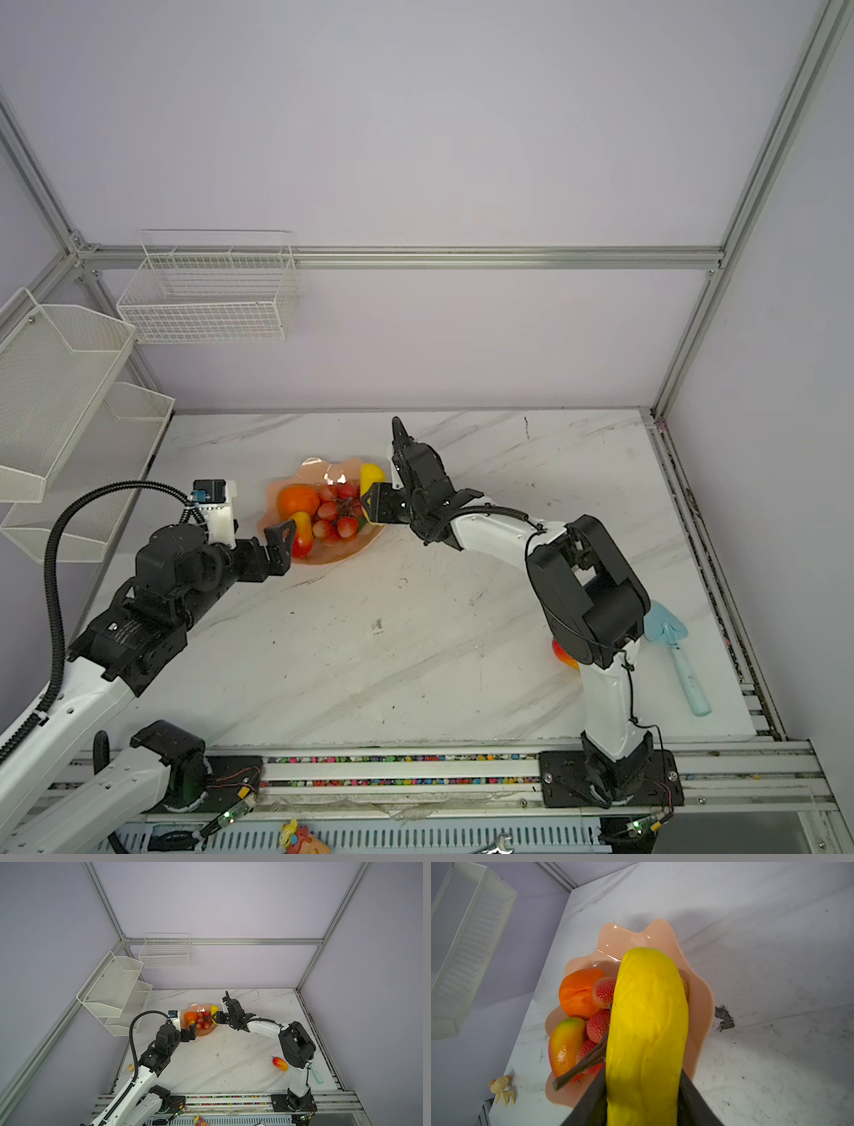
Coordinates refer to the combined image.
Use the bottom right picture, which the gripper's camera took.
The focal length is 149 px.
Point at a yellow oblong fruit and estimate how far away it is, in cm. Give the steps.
Pixel: (648, 1033)
Edges: (608, 1034), (685, 1043)
Apparent span = sqrt((685 - 608)^2 + (1043 - 1034)^2) = 78 px
True span: about 3.7 cm
Depth = focal length * true span / apparent span = 149 * 3.7 / 78 = 7.1 cm
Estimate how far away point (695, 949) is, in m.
0.208
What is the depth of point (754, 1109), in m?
0.136
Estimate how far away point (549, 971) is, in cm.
44.7
